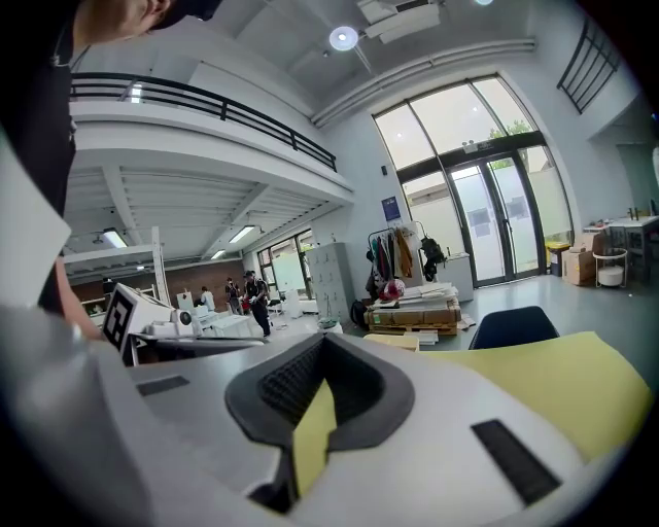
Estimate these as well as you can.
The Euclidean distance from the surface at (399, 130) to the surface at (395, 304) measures 377.1cm.
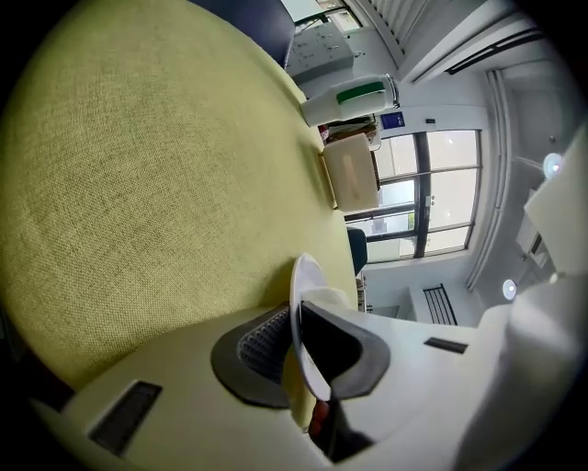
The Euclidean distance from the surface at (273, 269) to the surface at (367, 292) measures 537.6cm.
